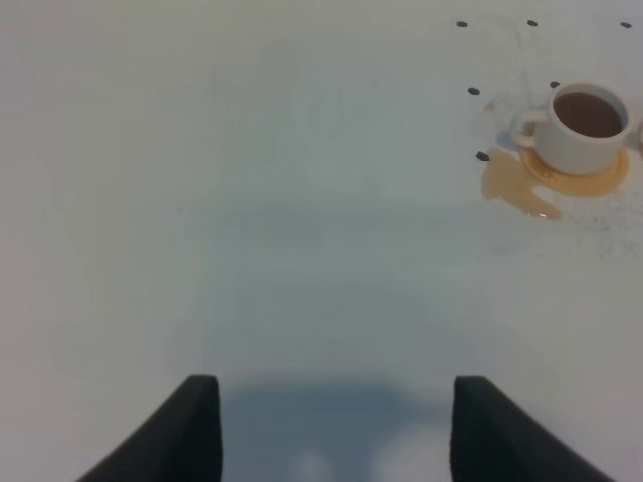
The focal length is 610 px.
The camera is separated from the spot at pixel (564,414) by 30 cm.
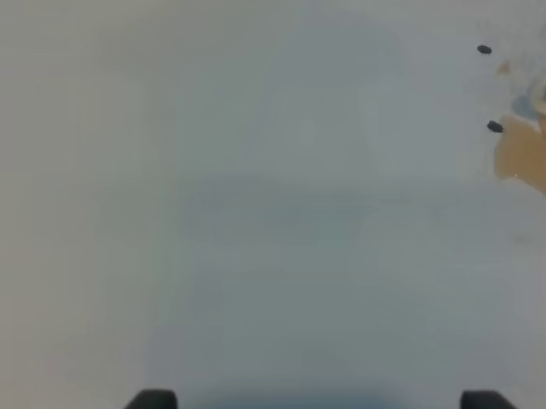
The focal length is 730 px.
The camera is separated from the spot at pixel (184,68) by 44 cm.
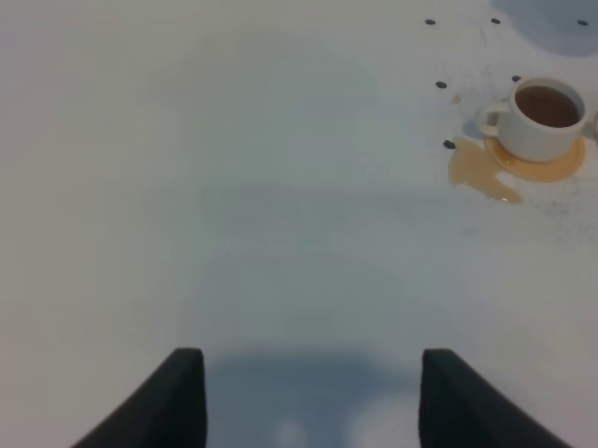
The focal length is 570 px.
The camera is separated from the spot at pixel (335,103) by 43 cm.
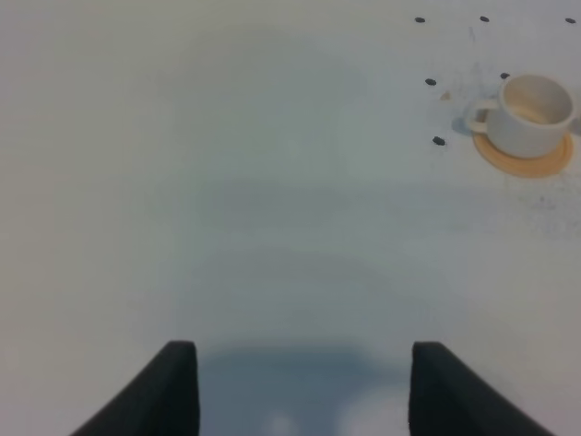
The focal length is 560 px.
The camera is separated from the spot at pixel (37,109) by 42 cm.
